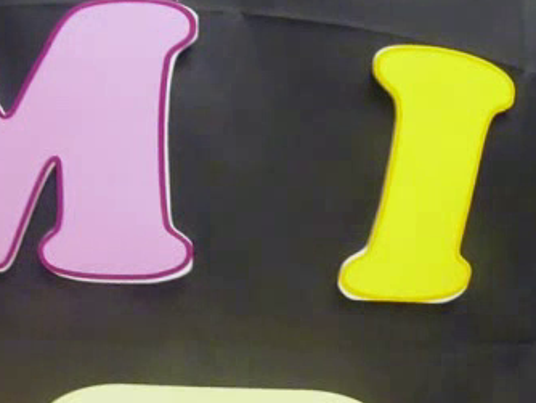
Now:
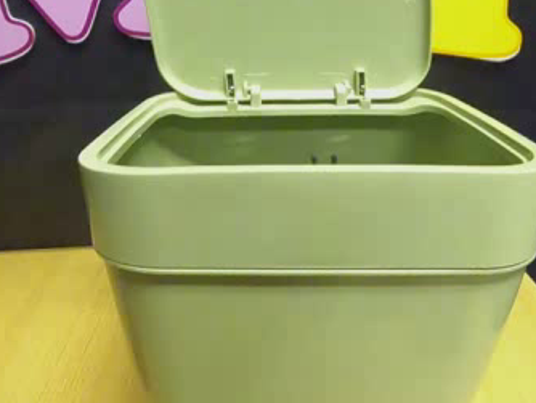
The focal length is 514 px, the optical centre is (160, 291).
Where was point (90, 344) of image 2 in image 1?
out of view
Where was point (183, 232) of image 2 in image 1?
out of view
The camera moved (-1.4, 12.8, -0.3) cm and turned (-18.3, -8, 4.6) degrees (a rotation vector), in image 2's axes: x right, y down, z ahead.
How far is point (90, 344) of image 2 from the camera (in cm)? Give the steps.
Same point in image 1: out of view, so can't triangulate
Depth ≈ 56.2 cm
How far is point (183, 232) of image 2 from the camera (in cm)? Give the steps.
Same point in image 1: out of view, so can't triangulate
Depth ≈ 19.5 cm
